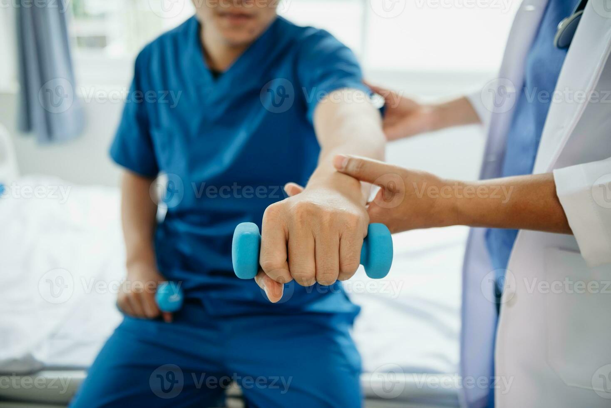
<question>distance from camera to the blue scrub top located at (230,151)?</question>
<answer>Close to 116.3 cm.</answer>
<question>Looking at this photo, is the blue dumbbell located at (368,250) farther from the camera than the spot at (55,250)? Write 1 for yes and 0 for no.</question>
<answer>0</answer>
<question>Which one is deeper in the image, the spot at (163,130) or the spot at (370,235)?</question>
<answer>The spot at (163,130) is farther.</answer>
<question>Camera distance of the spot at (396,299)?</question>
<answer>Maybe 140.3 cm.</answer>
